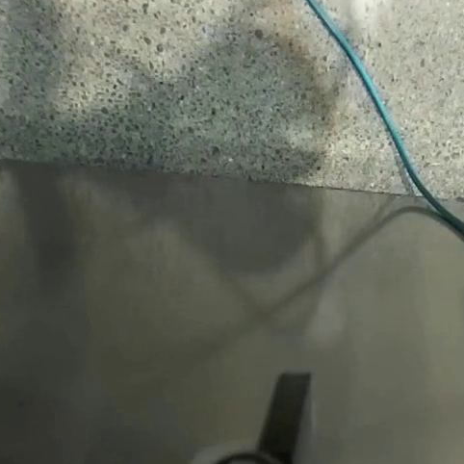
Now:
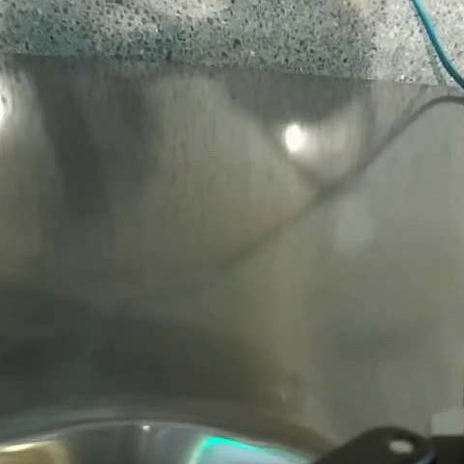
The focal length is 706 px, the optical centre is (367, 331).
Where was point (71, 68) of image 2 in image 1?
[56, 175]
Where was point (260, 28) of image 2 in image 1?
[238, 137]
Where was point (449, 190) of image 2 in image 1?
[413, 313]
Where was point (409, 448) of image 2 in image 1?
on the gripper
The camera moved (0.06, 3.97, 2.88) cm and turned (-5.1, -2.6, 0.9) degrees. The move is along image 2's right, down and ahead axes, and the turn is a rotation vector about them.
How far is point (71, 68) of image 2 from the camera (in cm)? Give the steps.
Match in image 1: (56, 175)
Lens distortion: small
Corrected for the turn = (56, 175) rotated by (5.1, 2.6, -0.9) degrees = (84, 116)
Shift in y = 116 - 68 = 48 px
Pixels from centre = 116 - 331 = -215 px
Depth = (focal length * move down - pixels from centre * move ahead) / shift = (706 * 3.97 - (-215) * 2.88) / 48 = (2802.82 - (-619.2)) / 48 = 3422.02 / 48 = 71.3 cm
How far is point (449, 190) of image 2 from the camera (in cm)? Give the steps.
Match in image 1: (413, 313)
Lens distortion: small
Corrected for the turn = (413, 313) rotated by (5.1, 2.6, -0.9) degrees = (445, 249)
Shift in y = 249 - 190 = 59 px
Pixels from centre = 249 - 331 = -82 px
Depth = (focal length * move down - pixels from centre * move ahead) / shift = (706 * 3.97 - (-82) * 2.88) / 59 = (2802.82 - (-236.16)) / 59 = 3038.98 / 59 = 51.5 cm
